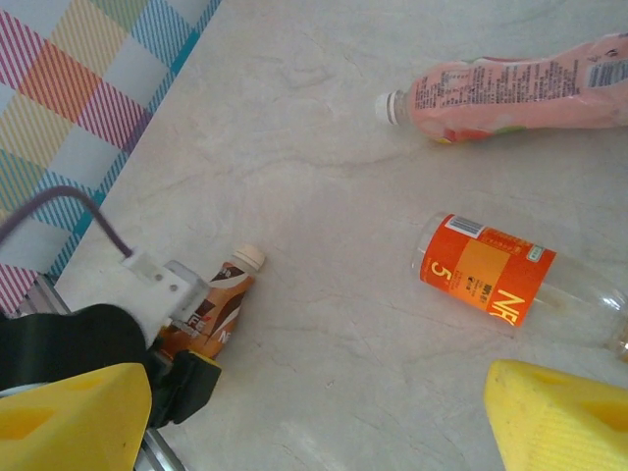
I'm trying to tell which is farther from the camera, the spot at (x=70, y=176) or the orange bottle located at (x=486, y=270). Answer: the spot at (x=70, y=176)
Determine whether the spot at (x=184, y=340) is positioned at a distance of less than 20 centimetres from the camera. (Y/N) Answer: N
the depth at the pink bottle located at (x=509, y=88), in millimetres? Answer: 292 millimetres
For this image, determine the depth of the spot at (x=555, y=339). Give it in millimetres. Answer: 277 millimetres
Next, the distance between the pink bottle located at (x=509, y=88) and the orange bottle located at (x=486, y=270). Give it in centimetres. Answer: 14.4 centimetres
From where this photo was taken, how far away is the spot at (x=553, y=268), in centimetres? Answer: 24.5 centimetres
